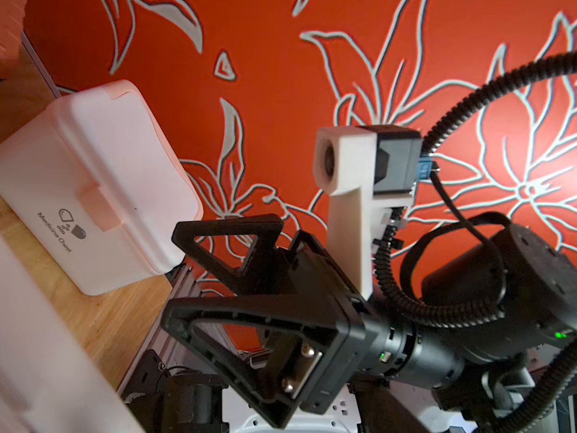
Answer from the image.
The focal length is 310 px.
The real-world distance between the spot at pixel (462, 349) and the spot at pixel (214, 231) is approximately 18.8 cm.
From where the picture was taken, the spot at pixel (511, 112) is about 52.6 cm away.
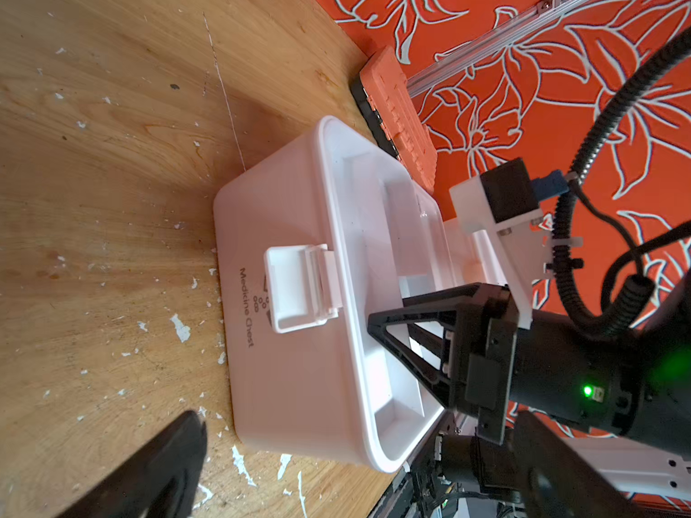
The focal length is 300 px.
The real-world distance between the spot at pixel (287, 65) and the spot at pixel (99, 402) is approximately 39.6 cm.
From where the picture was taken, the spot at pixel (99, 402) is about 18.3 cm away.
